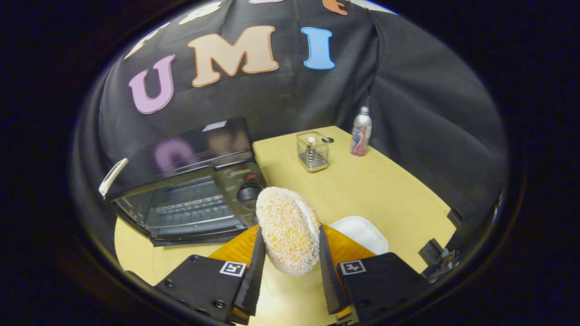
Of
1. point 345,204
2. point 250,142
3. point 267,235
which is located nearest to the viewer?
point 267,235

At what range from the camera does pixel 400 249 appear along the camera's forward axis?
20.7 centimetres

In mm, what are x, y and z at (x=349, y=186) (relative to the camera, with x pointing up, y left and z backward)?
(-55, -151, -380)

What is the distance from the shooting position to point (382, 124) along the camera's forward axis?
2.529 ft

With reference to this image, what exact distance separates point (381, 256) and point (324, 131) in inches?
28.21

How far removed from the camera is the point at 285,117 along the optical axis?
67.0 centimetres

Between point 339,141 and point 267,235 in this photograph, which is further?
point 339,141

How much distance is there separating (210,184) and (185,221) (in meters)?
0.136

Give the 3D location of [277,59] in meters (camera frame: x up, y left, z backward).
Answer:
(0.527, 0.064, -0.458)

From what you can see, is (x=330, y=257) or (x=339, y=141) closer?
(x=330, y=257)

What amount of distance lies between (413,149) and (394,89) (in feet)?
1.338

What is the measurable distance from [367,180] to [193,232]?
1.527 ft

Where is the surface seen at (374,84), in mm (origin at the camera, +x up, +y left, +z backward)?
(594, -497, -663)

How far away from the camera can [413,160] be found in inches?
25.74

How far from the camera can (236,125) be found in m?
0.273

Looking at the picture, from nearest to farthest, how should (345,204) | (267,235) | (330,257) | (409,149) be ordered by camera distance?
(330,257) → (267,235) → (345,204) → (409,149)

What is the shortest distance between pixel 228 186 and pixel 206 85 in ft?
1.836

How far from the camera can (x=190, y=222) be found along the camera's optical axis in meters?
0.245

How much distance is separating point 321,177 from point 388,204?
21.0 cm

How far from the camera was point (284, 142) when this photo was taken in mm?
621

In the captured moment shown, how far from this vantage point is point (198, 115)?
1.664ft

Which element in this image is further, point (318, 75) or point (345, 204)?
point (318, 75)

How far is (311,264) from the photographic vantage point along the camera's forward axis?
0.097m
